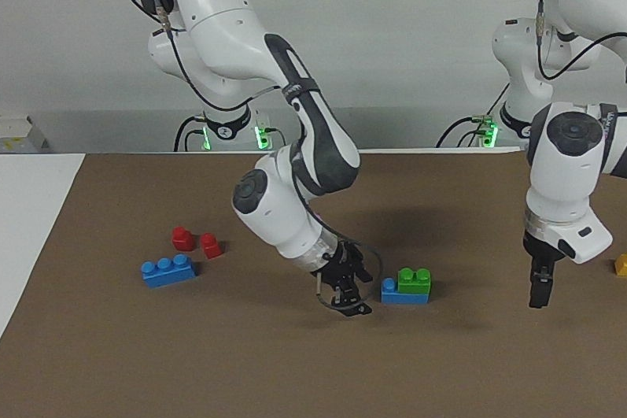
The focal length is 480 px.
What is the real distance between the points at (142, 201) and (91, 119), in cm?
101.8
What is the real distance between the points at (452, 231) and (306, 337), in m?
0.406
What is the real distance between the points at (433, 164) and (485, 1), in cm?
72.3
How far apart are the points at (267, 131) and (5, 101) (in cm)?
115.4
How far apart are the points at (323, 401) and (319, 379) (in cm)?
4.2
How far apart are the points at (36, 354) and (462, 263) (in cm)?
85.2
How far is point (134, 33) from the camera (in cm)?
161.7
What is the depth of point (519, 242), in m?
1.086
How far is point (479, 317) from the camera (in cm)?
97.3
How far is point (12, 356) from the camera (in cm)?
90.6
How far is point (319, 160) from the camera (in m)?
0.733
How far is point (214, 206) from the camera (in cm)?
113.5
